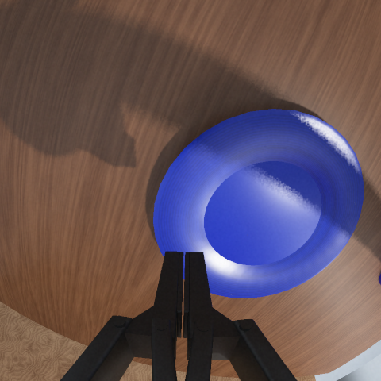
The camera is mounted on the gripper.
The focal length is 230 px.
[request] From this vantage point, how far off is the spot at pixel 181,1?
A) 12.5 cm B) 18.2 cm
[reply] A
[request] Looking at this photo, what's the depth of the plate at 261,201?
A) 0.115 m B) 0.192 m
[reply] B
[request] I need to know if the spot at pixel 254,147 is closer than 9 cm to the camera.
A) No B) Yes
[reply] A
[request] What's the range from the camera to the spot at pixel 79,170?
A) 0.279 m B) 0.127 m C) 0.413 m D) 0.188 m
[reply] D
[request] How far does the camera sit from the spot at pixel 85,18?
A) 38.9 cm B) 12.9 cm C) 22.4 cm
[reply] B
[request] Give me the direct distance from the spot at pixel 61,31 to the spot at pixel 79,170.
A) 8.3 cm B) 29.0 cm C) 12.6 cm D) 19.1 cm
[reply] C
